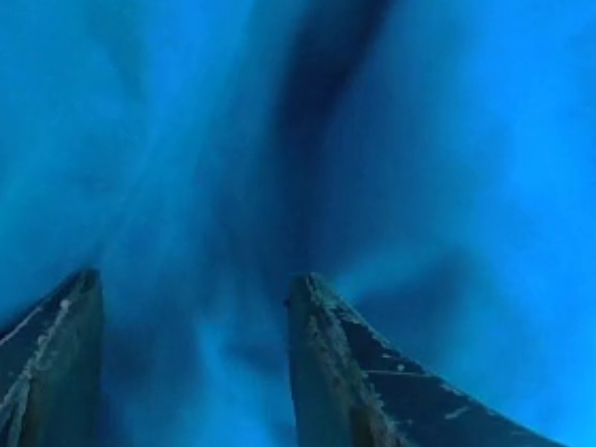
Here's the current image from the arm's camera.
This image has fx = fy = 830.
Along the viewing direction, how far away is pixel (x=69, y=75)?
approximately 0.133 m
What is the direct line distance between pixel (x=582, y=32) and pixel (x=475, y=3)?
approximately 0.019 m
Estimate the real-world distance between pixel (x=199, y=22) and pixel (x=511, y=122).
approximately 0.057 m
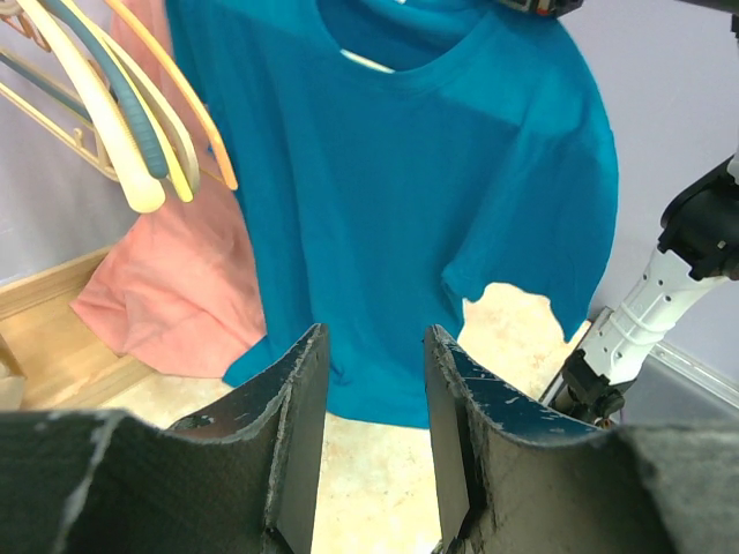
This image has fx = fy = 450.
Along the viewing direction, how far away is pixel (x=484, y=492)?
approximately 0.066 m
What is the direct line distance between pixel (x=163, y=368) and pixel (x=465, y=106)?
approximately 0.540 m
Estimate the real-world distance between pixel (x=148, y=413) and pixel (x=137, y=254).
approximately 0.277 m
